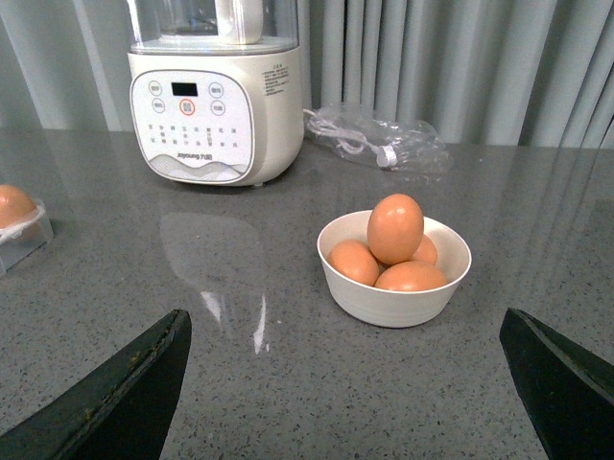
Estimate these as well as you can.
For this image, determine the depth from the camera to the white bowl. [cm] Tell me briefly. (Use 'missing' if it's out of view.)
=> The white bowl sits about 25.9cm away.
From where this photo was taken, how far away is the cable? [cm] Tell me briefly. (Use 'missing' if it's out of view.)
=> missing
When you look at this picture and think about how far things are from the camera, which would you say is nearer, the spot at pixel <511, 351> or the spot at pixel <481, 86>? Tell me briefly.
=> The nearer one is the spot at pixel <511, 351>.
